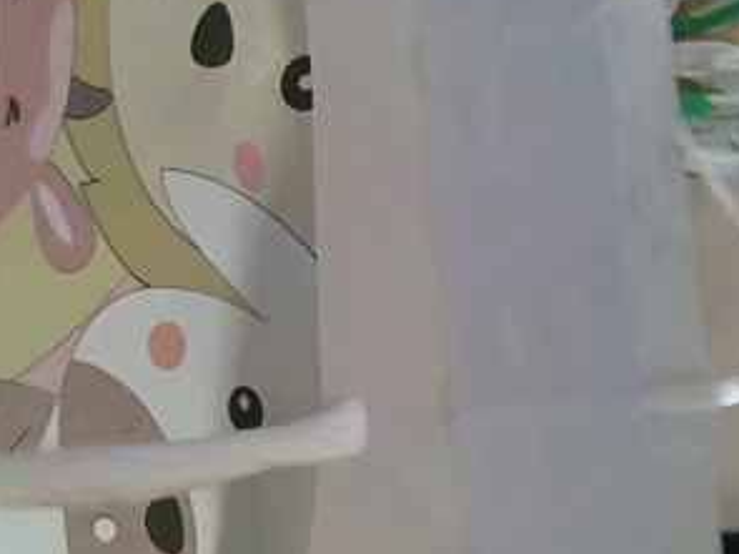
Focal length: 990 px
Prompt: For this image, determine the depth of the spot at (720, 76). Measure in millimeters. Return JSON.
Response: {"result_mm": 418}

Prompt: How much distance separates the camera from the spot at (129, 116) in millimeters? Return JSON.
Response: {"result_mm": 123}

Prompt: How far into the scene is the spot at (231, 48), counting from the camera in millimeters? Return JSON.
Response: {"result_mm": 115}

